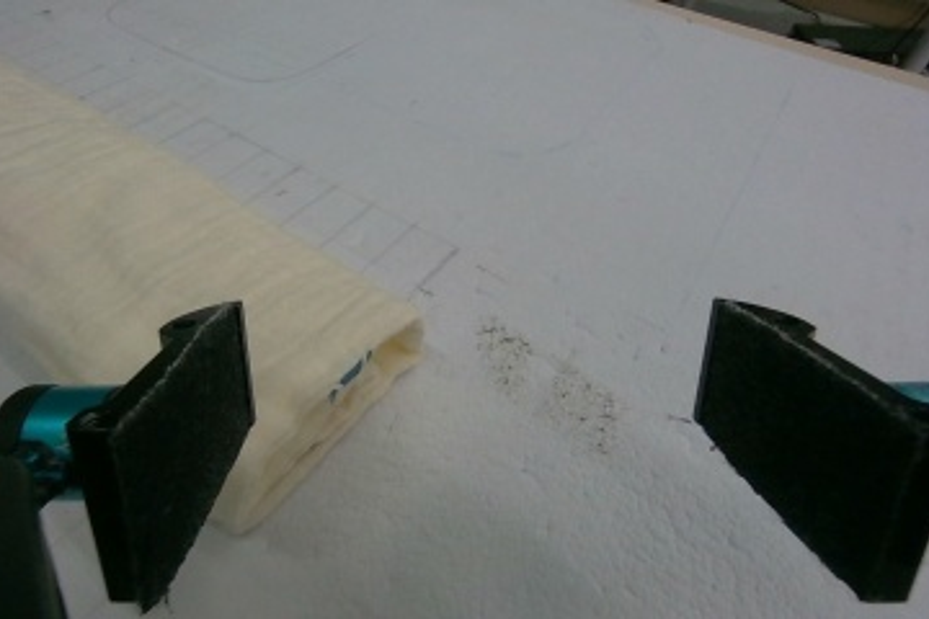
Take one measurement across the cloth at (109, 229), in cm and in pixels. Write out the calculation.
Real size ≈ 7.7 cm
Edges: (16, 337), (172, 158)
Size in the image = √((172 - 16)² + (337 - 158)²) = 237 px
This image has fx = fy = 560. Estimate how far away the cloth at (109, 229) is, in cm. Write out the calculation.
Distance from the camera = focal length · real size / size in the image = 560 · 7.7 / 237 = 18.2 cm
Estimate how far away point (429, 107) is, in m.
0.265
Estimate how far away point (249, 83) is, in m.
0.274
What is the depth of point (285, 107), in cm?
26.1
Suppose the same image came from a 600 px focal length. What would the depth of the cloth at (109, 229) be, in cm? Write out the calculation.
Distance from the camera = focal length · real size / size in the image = 600 · 7.7 / 237 = 19.5 cm
